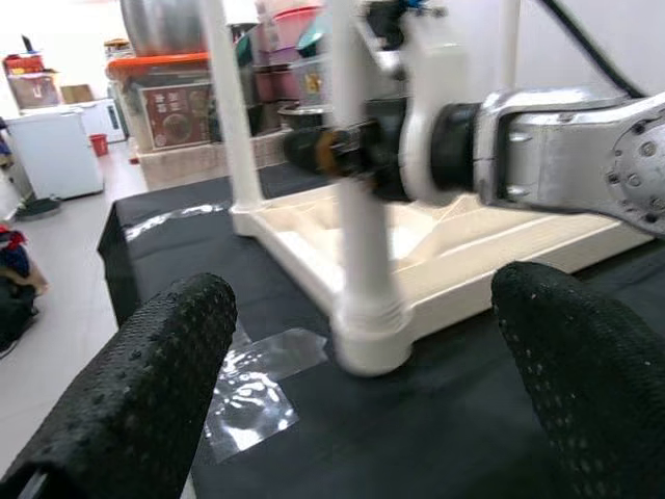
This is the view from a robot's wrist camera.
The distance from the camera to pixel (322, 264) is 0.378 m.
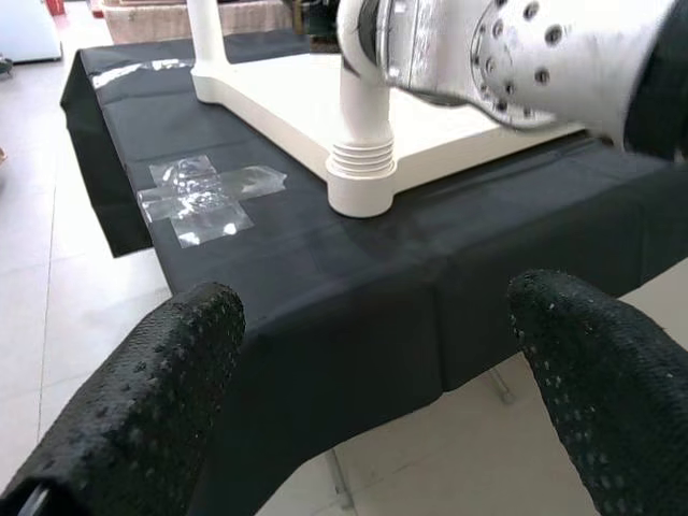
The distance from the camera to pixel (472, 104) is 0.200 m.
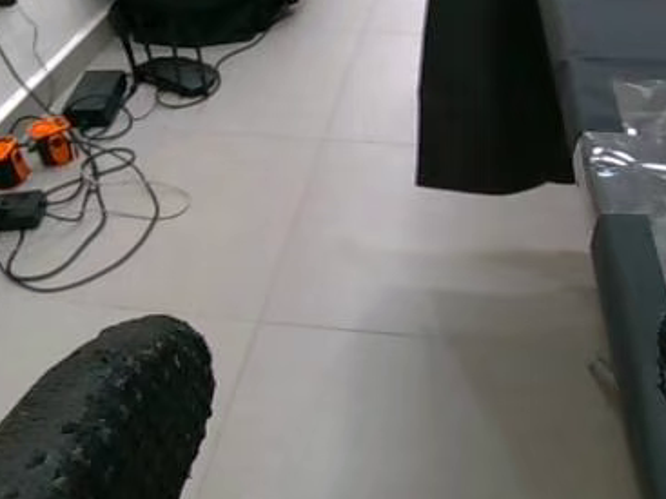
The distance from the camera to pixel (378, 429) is 1.002 m.
